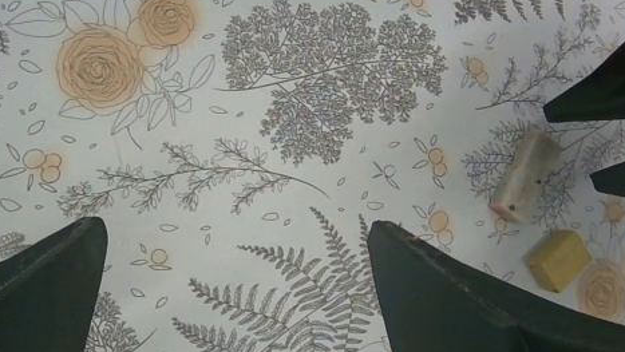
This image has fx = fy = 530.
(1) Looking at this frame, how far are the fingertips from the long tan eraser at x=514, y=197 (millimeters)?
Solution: Approx. 213mm
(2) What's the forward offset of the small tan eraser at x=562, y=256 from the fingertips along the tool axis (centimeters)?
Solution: Approx. 7.3cm
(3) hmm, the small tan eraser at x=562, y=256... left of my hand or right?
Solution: Right
